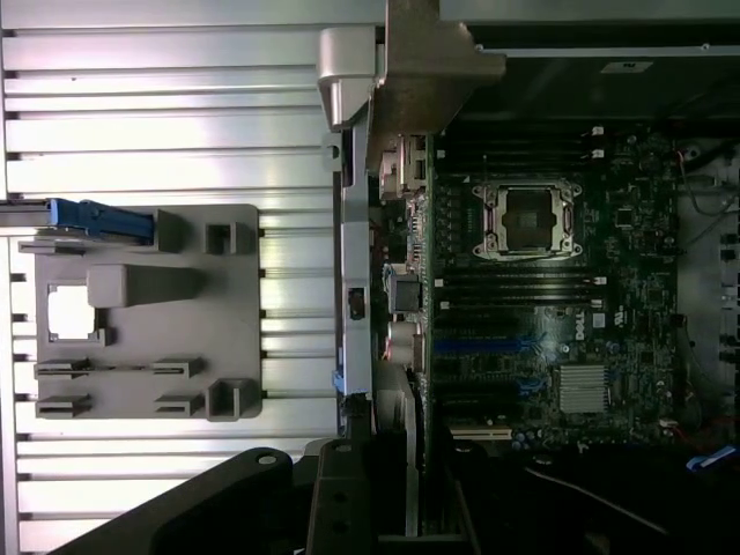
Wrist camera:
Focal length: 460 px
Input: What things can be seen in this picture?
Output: An open computer with a green circuit board, a grey holder with a blue-clipped part in it, a ribbed metallic surface and dark gripper fingers.
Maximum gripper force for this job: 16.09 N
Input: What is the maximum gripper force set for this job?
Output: 16.09 N
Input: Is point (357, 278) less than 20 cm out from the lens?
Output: no
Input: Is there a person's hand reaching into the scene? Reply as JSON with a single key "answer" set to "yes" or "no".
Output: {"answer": "no"}
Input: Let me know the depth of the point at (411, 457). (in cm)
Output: about 11.9 cm
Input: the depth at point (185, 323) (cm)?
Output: about 44.1 cm
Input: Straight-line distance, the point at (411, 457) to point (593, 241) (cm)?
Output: about 37.5 cm
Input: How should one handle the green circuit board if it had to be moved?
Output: Hold it by its edges, gently.
